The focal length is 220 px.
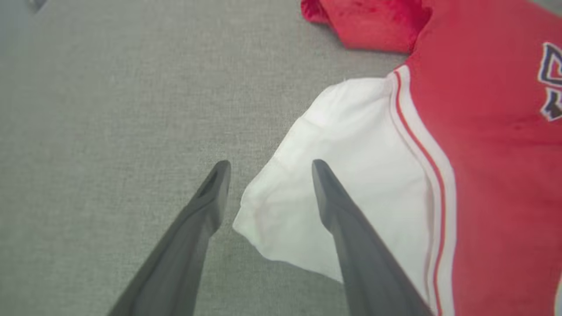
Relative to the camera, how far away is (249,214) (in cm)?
13.9

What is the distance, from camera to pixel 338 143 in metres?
0.148

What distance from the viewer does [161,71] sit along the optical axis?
0.186m

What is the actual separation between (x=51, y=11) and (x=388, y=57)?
1.356 feet

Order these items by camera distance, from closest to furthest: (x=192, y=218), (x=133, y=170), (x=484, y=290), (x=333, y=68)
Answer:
(x=192, y=218) → (x=484, y=290) → (x=133, y=170) → (x=333, y=68)

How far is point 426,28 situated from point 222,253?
8.85 inches

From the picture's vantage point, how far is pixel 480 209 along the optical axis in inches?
5.14

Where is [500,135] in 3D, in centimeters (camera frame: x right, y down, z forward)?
(15.3, -1.1, 14.3)

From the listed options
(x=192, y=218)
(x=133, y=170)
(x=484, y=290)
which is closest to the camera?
(x=192, y=218)

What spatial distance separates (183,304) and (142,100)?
16.7cm

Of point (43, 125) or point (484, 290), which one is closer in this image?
point (484, 290)

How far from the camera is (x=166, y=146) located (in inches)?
6.26

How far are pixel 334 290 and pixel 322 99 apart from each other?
124mm

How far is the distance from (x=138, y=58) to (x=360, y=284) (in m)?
0.241

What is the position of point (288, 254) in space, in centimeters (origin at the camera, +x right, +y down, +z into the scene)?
(0.5, 6.3, 13.2)

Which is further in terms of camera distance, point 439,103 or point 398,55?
point 398,55

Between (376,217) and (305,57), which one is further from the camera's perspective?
(305,57)

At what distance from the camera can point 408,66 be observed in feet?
0.549

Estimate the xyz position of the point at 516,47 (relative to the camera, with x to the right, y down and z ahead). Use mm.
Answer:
(174, -78, 147)

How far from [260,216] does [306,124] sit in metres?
0.070

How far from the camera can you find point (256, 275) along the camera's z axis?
0.130 metres

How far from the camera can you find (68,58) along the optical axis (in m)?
0.209

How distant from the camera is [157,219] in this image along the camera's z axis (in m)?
0.142
